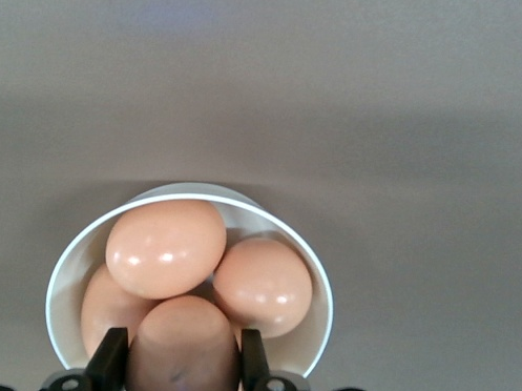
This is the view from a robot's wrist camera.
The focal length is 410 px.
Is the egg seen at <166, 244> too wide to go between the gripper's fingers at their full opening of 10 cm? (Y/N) N
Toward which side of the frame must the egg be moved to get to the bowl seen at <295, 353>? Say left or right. right
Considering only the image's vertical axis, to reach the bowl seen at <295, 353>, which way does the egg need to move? down
